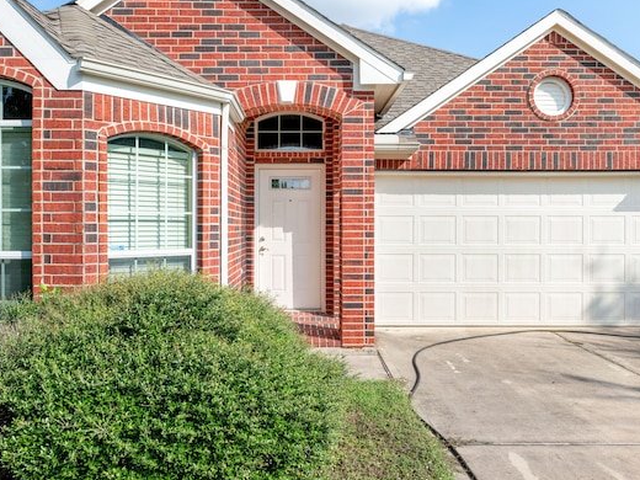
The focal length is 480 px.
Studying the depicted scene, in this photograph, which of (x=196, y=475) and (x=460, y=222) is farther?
(x=460, y=222)

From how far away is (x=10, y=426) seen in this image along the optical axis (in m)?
2.54

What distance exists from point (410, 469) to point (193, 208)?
3555 mm

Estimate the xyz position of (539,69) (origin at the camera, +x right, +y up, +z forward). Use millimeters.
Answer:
(3334, 2596, 7411)

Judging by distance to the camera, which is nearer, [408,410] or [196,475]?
[196,475]

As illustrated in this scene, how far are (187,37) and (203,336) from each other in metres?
4.50

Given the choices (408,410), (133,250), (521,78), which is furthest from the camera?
(521,78)

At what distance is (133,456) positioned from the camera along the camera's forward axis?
241 centimetres

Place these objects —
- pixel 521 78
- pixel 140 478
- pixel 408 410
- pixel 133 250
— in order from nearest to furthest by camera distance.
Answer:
pixel 140 478 < pixel 408 410 < pixel 133 250 < pixel 521 78

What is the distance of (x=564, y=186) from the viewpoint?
779 cm

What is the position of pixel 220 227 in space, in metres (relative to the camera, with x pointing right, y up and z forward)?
(-1.18, 0.15, 5.62)

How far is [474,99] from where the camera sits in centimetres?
740

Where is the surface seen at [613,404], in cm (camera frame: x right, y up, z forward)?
(272, -153, 461)

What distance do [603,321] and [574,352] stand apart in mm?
1982

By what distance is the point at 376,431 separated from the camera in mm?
3541

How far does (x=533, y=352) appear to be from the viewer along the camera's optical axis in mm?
6353

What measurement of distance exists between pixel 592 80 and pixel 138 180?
6.82 meters

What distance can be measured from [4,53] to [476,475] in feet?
17.7

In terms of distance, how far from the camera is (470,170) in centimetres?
753

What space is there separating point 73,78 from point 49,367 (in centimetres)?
300

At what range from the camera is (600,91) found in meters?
7.50

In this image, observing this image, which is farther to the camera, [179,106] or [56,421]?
[179,106]

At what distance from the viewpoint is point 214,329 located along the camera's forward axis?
10.5 ft
